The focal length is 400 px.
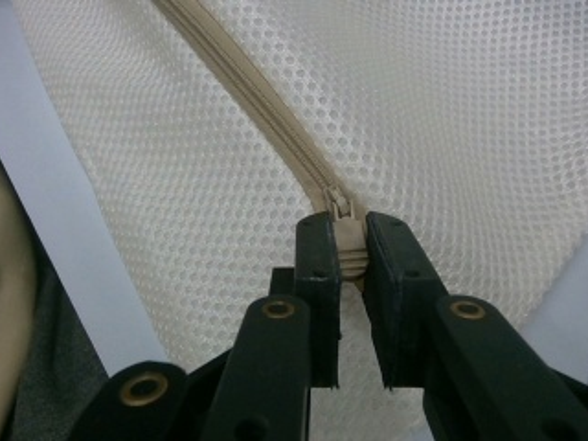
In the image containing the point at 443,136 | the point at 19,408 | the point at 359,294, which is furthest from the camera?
the point at 19,408

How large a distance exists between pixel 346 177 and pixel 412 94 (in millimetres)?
54

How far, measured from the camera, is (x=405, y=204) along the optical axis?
0.328ft

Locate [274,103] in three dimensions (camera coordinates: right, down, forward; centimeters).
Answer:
(-0.5, -3.2, 11.2)

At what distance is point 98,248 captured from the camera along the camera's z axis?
0.154 meters

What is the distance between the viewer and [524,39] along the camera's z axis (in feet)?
0.515

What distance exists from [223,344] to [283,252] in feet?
0.098

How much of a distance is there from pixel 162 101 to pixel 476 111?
0.370 feet

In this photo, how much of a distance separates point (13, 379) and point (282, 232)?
0.611 feet

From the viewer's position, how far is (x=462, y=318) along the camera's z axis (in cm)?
6.4

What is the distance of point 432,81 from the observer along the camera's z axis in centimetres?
14.4

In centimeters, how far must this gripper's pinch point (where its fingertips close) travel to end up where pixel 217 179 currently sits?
4.2

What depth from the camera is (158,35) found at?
0.482 ft

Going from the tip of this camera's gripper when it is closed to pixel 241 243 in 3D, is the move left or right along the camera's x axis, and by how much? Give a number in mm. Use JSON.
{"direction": "left", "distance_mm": 28}

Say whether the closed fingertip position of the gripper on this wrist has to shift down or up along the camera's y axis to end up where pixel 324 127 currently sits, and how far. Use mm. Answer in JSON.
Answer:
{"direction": "up", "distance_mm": 31}

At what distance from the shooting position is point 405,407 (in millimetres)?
97

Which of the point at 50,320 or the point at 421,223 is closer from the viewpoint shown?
the point at 421,223

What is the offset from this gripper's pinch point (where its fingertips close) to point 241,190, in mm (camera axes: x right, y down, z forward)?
(-29, -15, 1)

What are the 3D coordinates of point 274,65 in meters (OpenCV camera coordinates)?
(-0.005, -0.044, 0.114)

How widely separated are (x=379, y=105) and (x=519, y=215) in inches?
2.15

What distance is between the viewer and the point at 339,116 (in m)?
0.107

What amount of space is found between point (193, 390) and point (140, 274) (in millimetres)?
72

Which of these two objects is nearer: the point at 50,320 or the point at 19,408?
the point at 19,408

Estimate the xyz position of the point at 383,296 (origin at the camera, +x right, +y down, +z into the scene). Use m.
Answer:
(0.018, 0.015, 0.078)

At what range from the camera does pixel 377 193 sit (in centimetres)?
10.0

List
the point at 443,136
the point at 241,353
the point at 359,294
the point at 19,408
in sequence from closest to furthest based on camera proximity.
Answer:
the point at 241,353, the point at 359,294, the point at 443,136, the point at 19,408

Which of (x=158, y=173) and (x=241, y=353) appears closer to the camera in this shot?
(x=241, y=353)
